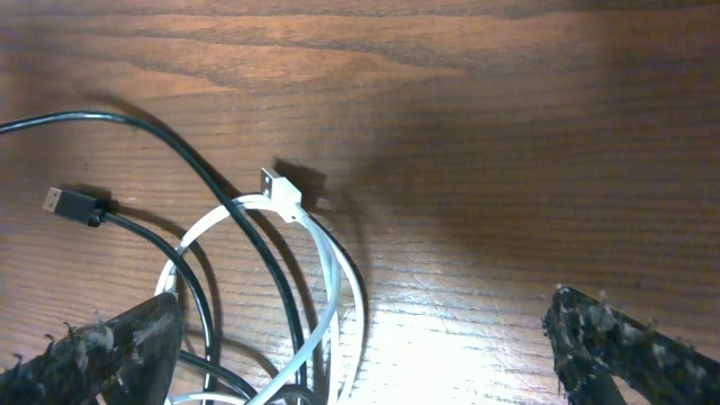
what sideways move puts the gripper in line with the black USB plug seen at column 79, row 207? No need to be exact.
14 cm to the left

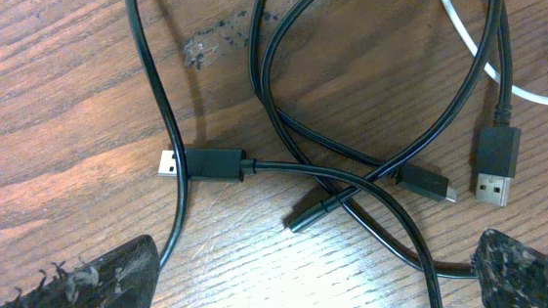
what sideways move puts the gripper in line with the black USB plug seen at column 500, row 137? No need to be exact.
8 cm to the right

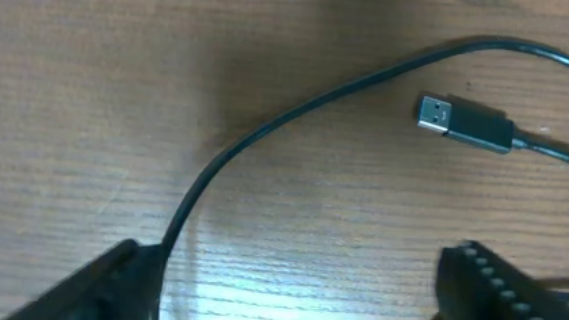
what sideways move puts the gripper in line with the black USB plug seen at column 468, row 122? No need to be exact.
7 cm to the right

